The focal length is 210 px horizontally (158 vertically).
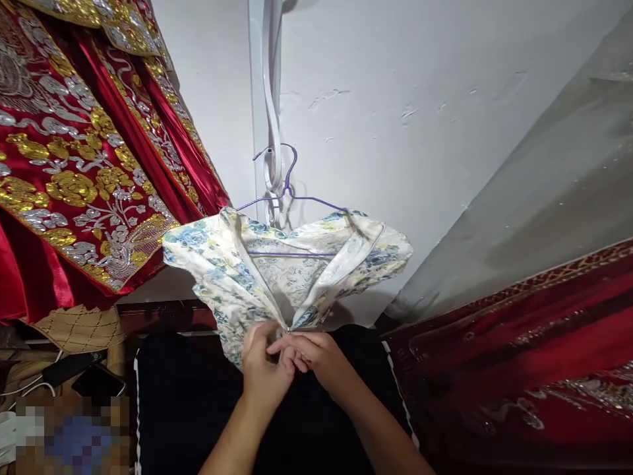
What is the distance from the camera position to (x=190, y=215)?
1.213 ft

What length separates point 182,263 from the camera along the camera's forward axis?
0.986 feet

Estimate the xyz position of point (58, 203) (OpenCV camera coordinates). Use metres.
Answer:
(-0.247, -0.044, 0.127)

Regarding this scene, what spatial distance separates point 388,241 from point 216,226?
0.895 ft

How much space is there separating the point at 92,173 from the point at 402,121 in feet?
1.57

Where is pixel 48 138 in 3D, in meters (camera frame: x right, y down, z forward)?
(-0.239, -0.125, 0.113)

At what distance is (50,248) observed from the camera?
0.455 feet

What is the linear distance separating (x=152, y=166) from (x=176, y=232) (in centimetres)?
15.1

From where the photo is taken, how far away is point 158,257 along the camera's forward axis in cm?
30.3

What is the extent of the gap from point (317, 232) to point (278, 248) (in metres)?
0.07

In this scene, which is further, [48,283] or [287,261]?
[287,261]

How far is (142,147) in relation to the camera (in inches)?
9.56

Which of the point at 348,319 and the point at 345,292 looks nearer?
the point at 345,292

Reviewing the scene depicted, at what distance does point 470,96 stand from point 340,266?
393 millimetres

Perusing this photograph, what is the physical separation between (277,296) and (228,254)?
0.558 feet

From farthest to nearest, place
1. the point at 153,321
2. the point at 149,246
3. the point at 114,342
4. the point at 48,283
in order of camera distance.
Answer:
the point at 153,321 > the point at 114,342 > the point at 149,246 > the point at 48,283

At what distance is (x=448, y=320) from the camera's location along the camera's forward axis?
65.4cm

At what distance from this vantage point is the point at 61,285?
154 mm

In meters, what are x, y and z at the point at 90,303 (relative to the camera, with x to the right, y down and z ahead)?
(-0.352, 0.148, 0.232)

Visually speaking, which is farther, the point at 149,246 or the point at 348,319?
the point at 348,319

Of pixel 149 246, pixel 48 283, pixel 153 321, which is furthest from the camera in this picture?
pixel 153 321

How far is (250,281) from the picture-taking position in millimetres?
308

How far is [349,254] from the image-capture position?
0.35 m
